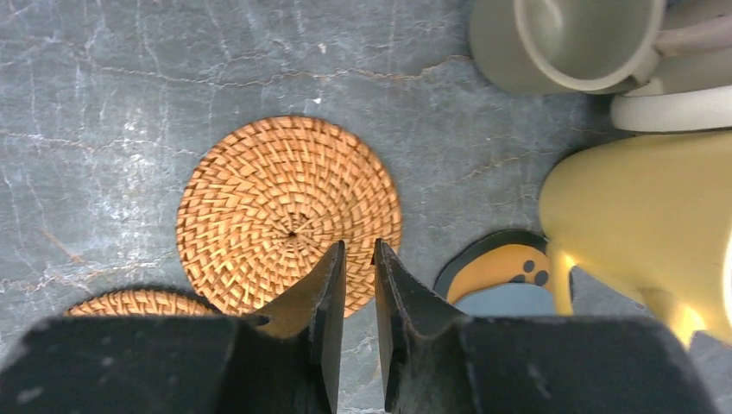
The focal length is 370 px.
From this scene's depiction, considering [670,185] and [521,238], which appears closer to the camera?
[670,185]

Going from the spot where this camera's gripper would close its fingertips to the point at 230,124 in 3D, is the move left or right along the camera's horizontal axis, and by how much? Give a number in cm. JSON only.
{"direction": "left", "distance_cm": 6.0}

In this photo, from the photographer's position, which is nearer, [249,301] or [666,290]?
[666,290]

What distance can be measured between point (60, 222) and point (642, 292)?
0.24m

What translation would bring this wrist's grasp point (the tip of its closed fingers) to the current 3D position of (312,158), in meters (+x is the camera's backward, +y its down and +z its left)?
(-0.027, -0.040, 0.023)

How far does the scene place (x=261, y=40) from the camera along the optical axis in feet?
0.55

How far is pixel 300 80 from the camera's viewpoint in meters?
0.17

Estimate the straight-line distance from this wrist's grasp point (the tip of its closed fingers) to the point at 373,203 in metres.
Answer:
0.04

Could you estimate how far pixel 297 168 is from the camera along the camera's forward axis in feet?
0.58

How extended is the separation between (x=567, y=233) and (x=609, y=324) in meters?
0.17

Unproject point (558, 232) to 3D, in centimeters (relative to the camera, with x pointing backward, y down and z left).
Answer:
(-19.3, 1.3, -10.1)

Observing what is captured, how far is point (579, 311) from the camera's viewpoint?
232 millimetres

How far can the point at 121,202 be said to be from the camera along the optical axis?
0.17 m

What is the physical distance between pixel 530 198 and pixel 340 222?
10.9 centimetres

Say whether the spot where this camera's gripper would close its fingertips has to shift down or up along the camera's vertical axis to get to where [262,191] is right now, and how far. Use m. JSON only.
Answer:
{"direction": "up", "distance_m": 0.025}

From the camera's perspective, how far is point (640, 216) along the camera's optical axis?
14.2 centimetres

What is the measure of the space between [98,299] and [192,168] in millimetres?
73

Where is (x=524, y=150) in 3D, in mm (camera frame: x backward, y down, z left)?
(-205, -32, -88)

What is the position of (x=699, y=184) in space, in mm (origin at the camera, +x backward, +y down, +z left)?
(-125, -8, -113)

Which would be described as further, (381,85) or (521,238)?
(521,238)

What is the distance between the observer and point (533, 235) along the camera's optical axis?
0.21m

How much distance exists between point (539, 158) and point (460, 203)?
2.09 inches

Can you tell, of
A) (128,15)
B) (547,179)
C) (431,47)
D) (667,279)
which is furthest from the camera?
(547,179)

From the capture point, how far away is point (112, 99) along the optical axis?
0.16m

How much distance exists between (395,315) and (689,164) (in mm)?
127

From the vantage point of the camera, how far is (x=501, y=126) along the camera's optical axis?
199mm

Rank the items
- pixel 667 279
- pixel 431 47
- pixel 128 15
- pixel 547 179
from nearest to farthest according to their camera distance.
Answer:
pixel 667 279 → pixel 128 15 → pixel 431 47 → pixel 547 179
